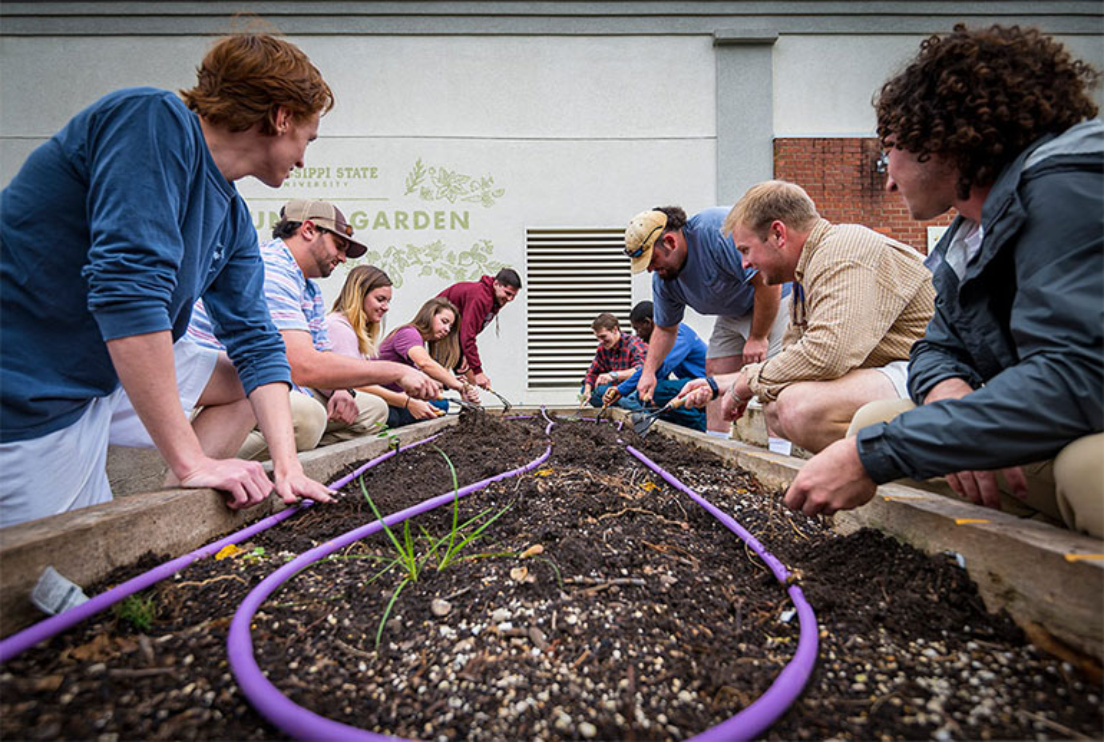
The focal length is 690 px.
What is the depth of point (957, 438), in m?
0.968
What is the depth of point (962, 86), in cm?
110.6
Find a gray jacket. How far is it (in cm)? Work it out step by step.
Pixel: (1012, 326)
Endpoints: (947, 472), (1098, 119)
Apparent size = √((1098 - 947)² + (472 - 119)²) = 384 px
Actual size ≈ 54.4 cm
Distance from the camera = focal length × actual size / apparent size = 690 × 54.4 / 384 = 97.8 cm
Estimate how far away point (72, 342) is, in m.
1.199
